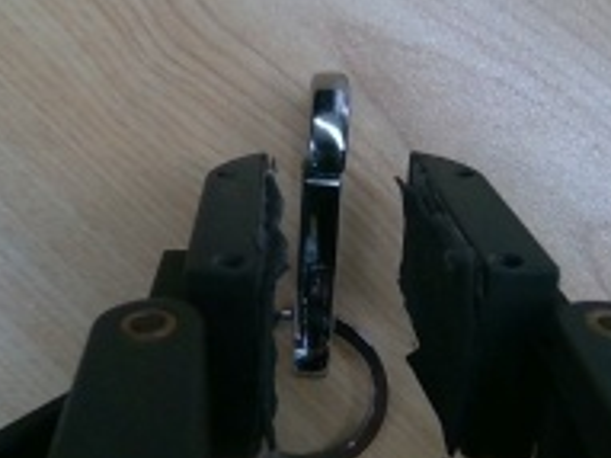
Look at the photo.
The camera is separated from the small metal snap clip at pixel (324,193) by 9 centimetres.
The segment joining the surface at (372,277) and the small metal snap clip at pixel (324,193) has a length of 4 centimetres.
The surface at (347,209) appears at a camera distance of 12 centimetres.
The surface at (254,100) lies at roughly 12 centimetres from the camera.
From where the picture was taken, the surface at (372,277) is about 13 centimetres away.
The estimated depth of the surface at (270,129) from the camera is 12 centimetres.
